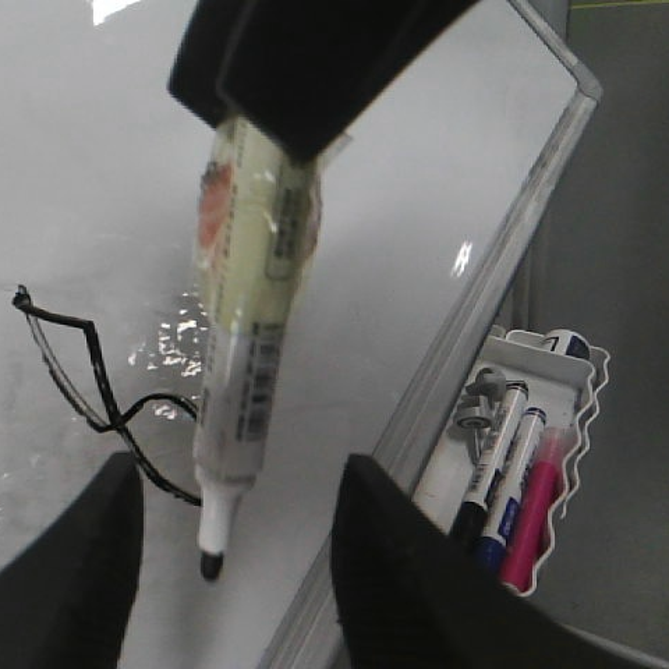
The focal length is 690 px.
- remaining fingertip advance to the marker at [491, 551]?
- 226 mm.
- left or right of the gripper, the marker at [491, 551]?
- Easy: right.
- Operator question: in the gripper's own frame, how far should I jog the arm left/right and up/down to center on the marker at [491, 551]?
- It's 149 mm right and 201 mm down in the gripper's frame.
